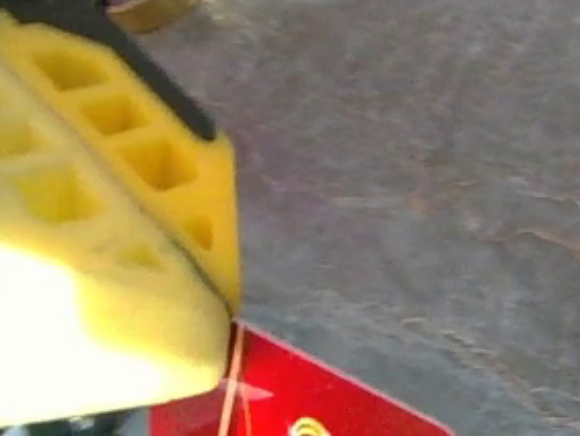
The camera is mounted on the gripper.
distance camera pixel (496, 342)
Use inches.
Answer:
~9.4 inches.
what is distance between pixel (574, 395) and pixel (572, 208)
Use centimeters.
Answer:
~6.0 centimeters.
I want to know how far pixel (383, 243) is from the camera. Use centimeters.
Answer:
~29.0 centimeters.
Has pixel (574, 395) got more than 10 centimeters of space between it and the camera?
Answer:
Yes.
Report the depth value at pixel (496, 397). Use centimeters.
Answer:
~23.0 centimeters.
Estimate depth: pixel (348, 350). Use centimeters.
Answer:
~27.8 centimeters.
